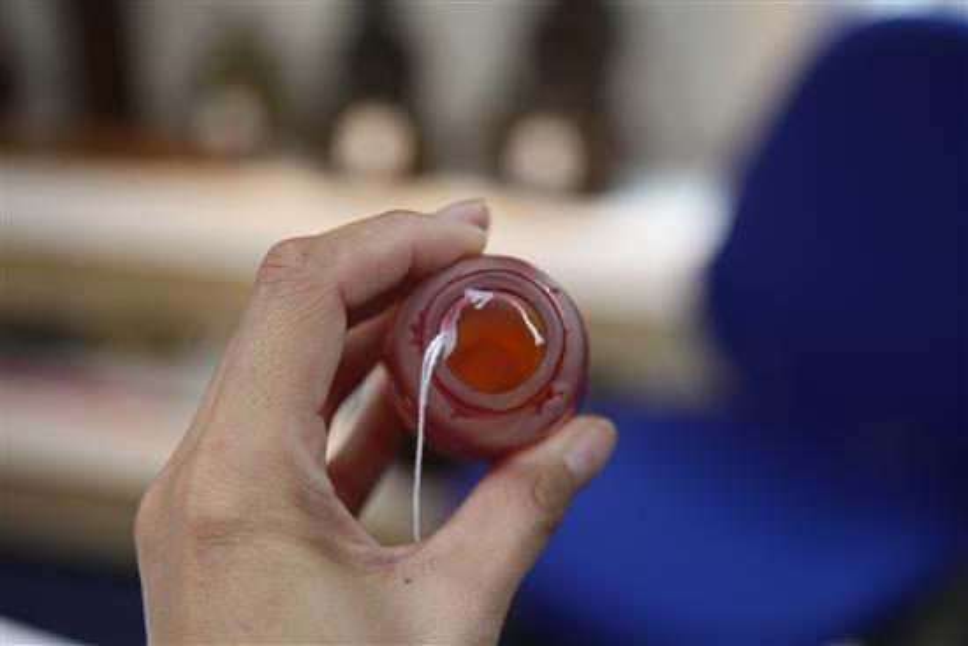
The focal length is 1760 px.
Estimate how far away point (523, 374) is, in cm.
35.1
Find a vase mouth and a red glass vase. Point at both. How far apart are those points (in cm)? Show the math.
Vase mouth: pixel (516, 298), depth ≈ 35.1 cm
Red glass vase: pixel (490, 356), depth ≈ 35.1 cm
Gap across the image ≈ 1.3 cm
Depth gap = 35.1 - 35.1 = 0.0 cm
Total distance = √(gap across the image² + depth gap²) = √(1.3² + 0.0²) = 1.3 cm
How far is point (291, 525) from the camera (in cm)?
32.8
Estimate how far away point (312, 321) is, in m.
0.34
